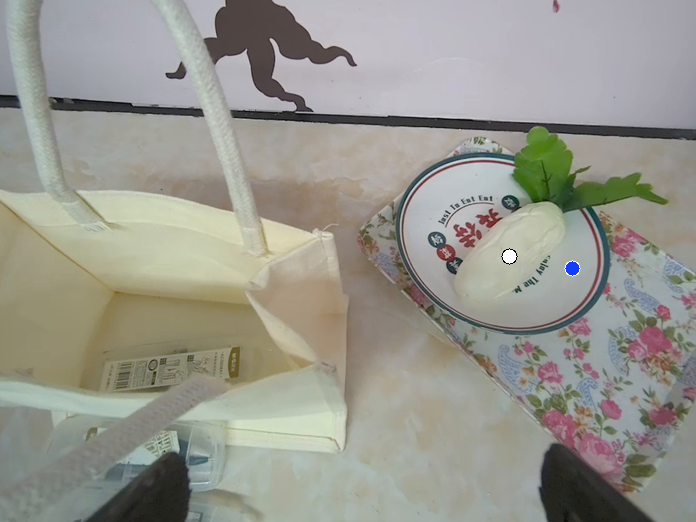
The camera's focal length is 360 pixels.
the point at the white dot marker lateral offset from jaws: right: 12.1cm
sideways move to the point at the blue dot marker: right: 19.5cm
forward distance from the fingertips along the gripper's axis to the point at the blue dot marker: 24.5cm
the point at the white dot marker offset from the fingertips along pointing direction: 21.8cm
